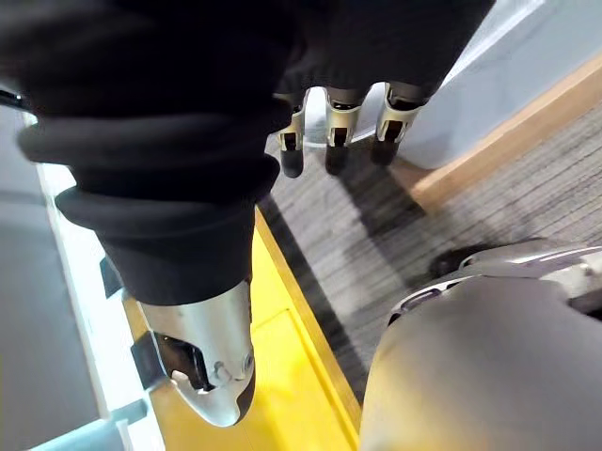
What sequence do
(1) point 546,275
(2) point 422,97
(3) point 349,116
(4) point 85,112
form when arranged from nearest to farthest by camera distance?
(4) point 85,112, (2) point 422,97, (3) point 349,116, (1) point 546,275

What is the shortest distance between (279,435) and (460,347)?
43.6 centimetres

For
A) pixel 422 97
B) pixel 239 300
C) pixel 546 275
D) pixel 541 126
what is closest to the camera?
pixel 239 300

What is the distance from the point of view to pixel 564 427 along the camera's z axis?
0.242ft

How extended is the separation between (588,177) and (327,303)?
500 millimetres

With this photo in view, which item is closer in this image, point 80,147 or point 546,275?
point 80,147

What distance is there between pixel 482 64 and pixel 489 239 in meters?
0.390

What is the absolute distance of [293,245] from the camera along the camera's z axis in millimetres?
705

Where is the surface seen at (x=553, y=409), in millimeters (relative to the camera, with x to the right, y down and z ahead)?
(72, 48, 78)

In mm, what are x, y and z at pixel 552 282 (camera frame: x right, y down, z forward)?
(159, 29, 176)

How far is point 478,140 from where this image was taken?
36.4 centimetres

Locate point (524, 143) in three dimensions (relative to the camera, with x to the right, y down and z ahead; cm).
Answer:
(35.8, -14.3, 44.5)

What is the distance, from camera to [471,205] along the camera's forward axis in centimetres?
52.1

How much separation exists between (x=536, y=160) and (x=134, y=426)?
3.444 feet

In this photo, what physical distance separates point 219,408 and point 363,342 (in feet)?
1.934

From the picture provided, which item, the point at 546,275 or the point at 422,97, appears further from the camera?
the point at 546,275

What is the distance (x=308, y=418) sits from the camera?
42.5 cm

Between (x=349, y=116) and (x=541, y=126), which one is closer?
(x=349, y=116)

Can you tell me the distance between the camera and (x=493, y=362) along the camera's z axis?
0.327 feet

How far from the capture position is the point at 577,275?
0.575ft

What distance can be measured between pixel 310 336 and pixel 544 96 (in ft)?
1.440

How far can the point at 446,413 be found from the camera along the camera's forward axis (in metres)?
0.090

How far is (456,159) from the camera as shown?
1.244 ft
